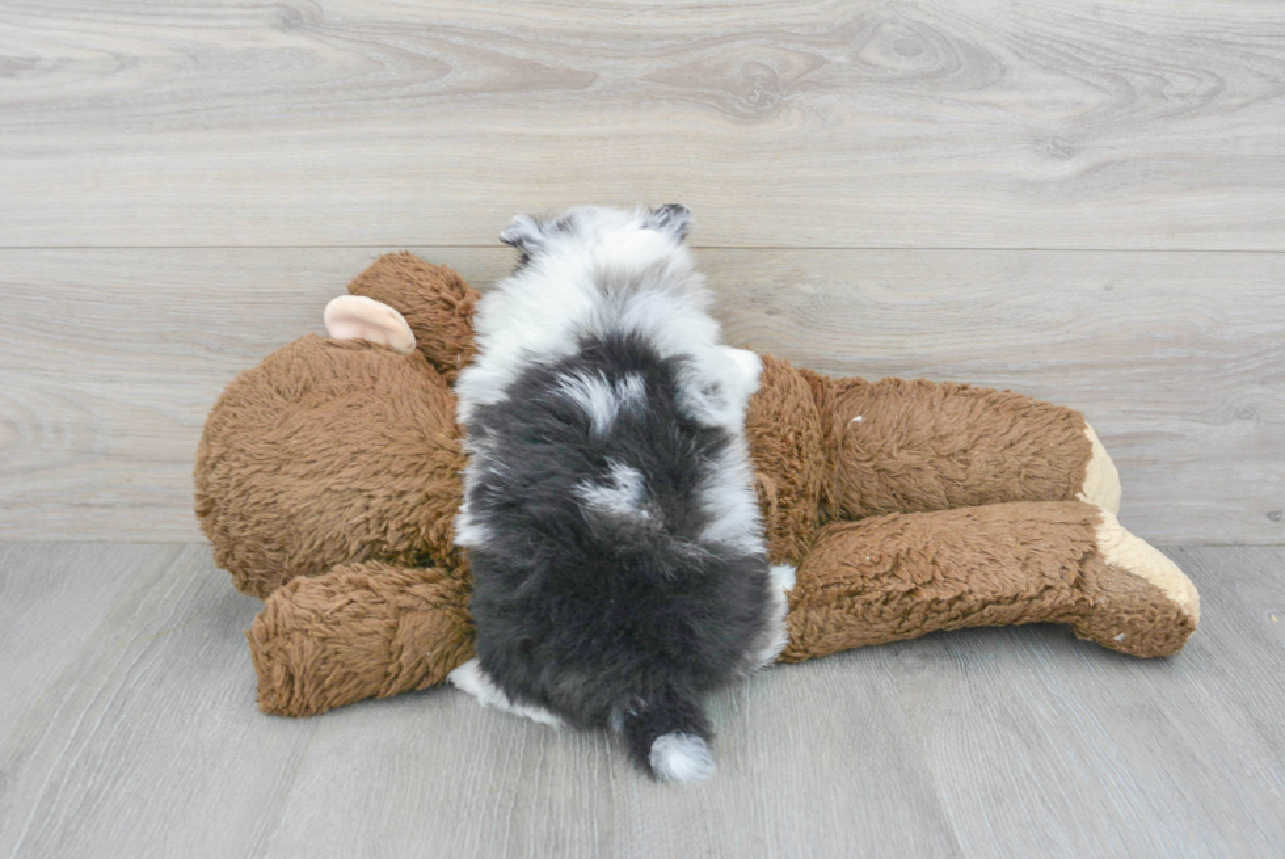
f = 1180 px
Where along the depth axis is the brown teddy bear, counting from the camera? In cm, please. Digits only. 60.5
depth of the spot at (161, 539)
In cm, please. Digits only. 69.5
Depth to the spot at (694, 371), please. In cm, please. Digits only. 53.0
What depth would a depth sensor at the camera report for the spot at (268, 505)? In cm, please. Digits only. 54.9
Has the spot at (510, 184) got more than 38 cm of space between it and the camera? yep
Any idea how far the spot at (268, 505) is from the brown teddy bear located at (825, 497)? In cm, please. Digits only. 27.4
